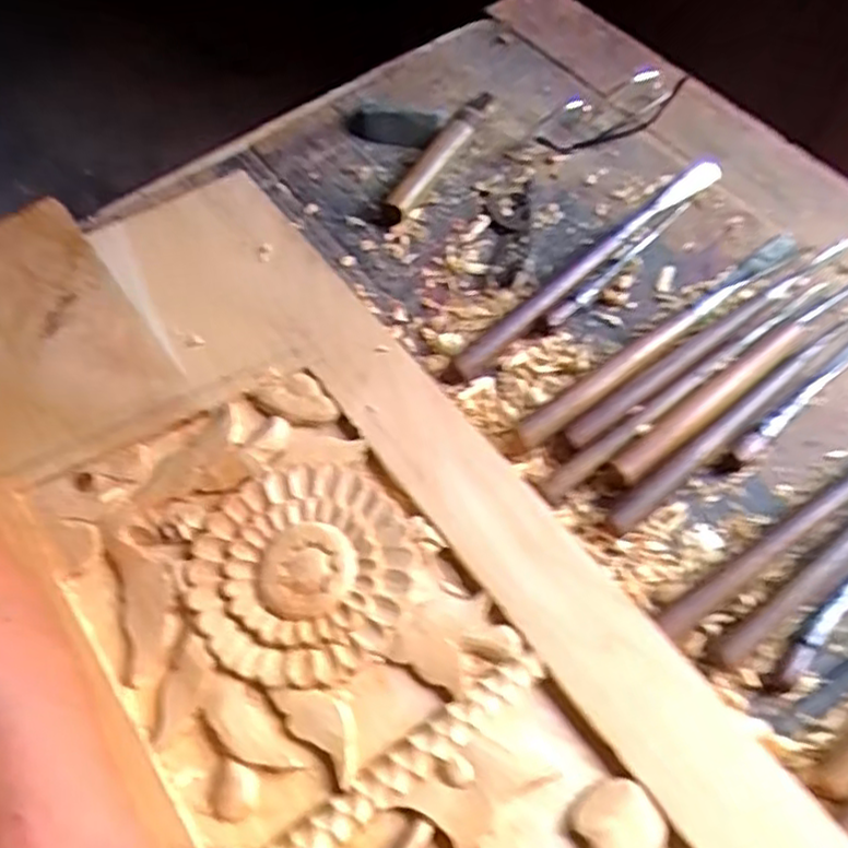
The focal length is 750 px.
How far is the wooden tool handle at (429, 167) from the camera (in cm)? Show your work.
Edge pixels: (488, 93), (381, 224)
Real size ≈ 12.8 cm
Size in pixels = √((488 - 381)² + (224 - 93)²) = 169 px
Depth = focal length · real size / size in pixels = 750 · 12.8 / 169 = 56.8 cm
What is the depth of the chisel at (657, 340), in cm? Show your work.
Edge pixels: (520, 441), (794, 240)
Real size ≈ 21.7 cm
Size in pixels = √((794 - 520)² + (441 - 240)²) = 340 px
Depth = focal length · real size / size in pixels = 750 · 21.7 / 340 = 47.9 cm
